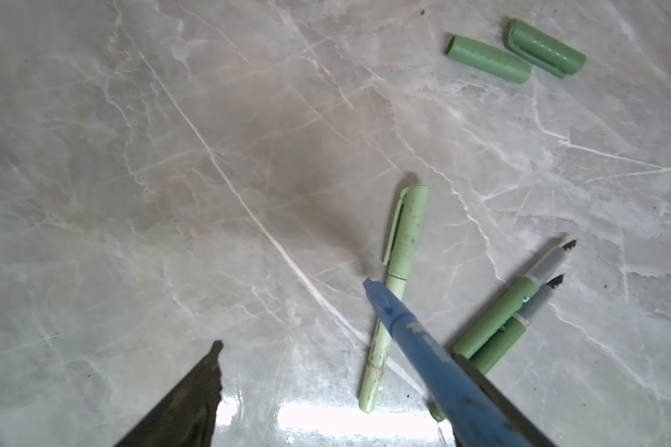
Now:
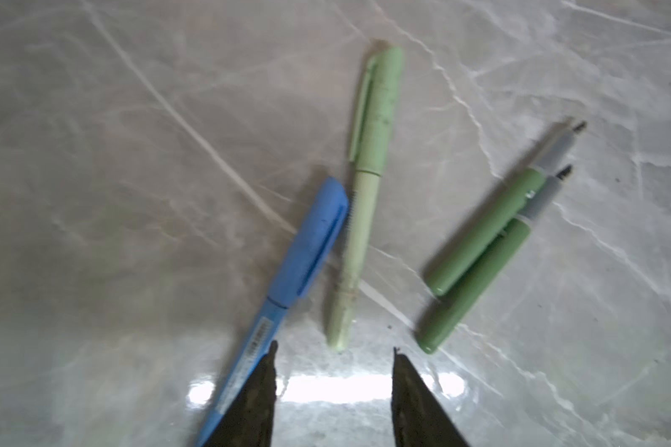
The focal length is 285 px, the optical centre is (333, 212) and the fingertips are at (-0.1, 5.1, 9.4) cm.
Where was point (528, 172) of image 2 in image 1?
[525, 280]
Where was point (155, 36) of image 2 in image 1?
[251, 169]
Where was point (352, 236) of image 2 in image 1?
[383, 325]
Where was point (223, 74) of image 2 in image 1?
[295, 197]
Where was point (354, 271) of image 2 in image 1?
[383, 352]
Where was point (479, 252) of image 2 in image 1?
[482, 343]
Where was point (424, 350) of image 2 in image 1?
[434, 418]
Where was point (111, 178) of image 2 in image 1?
[213, 269]
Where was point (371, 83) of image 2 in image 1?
[402, 208]
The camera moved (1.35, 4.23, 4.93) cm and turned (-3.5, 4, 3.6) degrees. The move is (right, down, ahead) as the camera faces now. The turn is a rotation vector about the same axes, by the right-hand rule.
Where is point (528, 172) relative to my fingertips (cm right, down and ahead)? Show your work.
Same point in image 1: (525, 280)
Lens distortion: small, but non-square pixels can throw off triangulation
Depth by eye ~ 15.1 cm
Right of the camera = (x - centre x) * depth / focal length = (528 - 333) * 15.1 / 285 = 10.3 cm
Down from the camera = (y - centre y) * depth / focal length = (172 - 212) * 15.1 / 285 = -2.1 cm
Offset = (right, down, depth) - fingertips = (10.3, -2.1, 15.1) - (-0.1, 5.1, 9.4) = (10.4, -7.2, 5.7) cm
Between the fingers? no
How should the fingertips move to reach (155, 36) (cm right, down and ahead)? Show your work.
Same point in image 1: (251, 169)
Lens distortion: small
Without the rotation = (251, 169) rotated by (3.5, -4, -3.6) degrees = (225, 156)
Disparity in y = 156 - 36 = 120 px
Pixels from centre = 156 - 212 = -56 px
Depth = (focal length * move down - pixels from centre * move ahead) / disparity = (285 * 4.23 - (-56) * 4.93) / 120 = (1205.55 - (-276.08)) / 120 = 1481.63 / 120 = 12.3 cm
Right of the camera ~ -7.7 cm
Down from the camera ~ -7.1 cm
Offset = (right, down, depth) - fingertips = (-7.7, -7.1, 12.3) - (-0.1, 5.1, 9.4) = (-7.6, -12.2, 2.9) cm
Between the fingers? no
